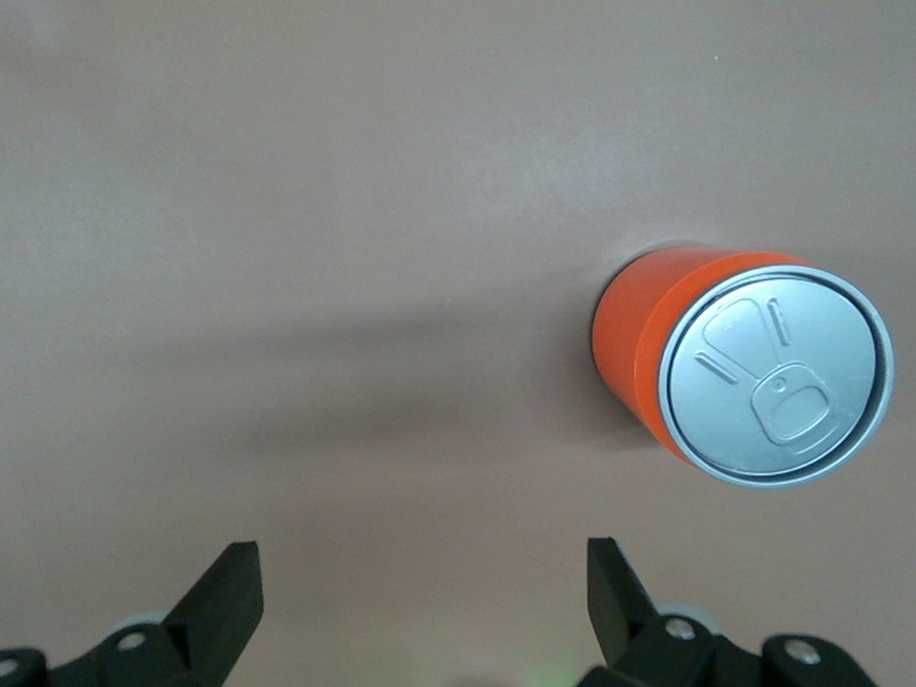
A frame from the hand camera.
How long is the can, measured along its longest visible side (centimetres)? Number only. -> 25.0
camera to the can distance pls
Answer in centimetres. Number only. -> 39.0
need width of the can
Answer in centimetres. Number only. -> 16.1
